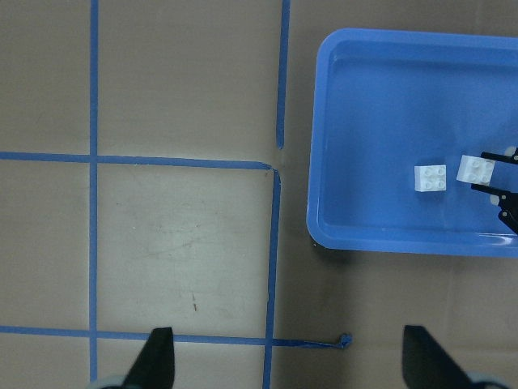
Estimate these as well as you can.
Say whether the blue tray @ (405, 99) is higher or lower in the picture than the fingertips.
Higher
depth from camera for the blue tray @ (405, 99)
About 18.8 in
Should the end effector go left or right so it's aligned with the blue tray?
Right
